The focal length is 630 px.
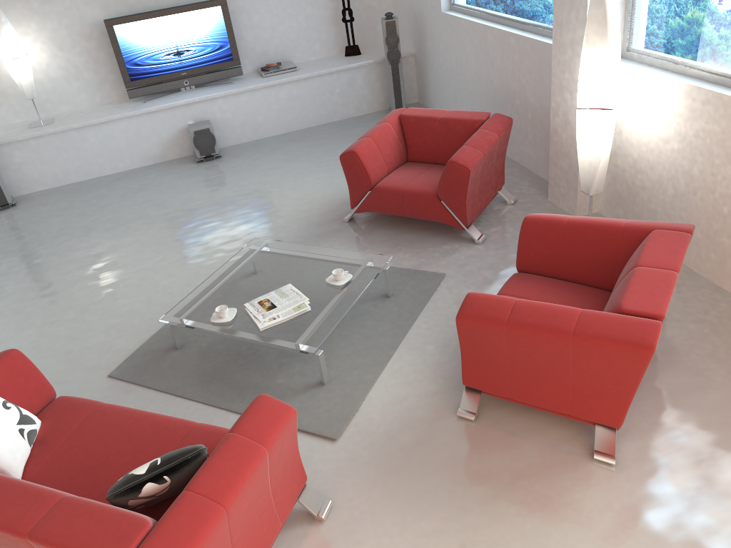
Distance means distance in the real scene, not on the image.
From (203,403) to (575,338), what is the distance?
7.10 feet

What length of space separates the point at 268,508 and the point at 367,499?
0.55 meters

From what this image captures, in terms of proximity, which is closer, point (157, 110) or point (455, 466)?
point (455, 466)

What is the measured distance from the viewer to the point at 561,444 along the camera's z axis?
316 centimetres

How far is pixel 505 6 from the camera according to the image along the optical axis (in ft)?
19.0

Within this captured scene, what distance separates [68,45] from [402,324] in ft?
18.0

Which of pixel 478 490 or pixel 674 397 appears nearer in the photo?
pixel 478 490

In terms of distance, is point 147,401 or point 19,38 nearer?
point 147,401

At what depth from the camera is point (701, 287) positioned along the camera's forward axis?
4088 mm

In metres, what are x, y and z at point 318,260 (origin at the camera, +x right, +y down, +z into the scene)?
(-0.33, -0.10, 4.44)

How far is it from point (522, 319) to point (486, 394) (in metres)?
0.60

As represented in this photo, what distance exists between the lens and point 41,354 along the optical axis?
4403 mm

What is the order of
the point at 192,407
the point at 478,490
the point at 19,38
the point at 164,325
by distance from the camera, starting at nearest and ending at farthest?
the point at 478,490
the point at 192,407
the point at 164,325
the point at 19,38

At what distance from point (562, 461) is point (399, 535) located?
87cm

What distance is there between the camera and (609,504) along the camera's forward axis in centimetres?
284

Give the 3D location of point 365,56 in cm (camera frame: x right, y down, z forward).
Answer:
(0, -271, 787)

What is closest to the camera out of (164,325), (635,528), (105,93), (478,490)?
(635,528)

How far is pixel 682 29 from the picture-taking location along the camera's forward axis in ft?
12.9

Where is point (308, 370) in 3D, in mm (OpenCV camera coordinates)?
(-347, 592, 3874)

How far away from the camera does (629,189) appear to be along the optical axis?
4.66 metres

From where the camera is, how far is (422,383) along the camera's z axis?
12.0 ft

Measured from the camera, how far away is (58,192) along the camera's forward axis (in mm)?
7055

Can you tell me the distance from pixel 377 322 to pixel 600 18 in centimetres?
234
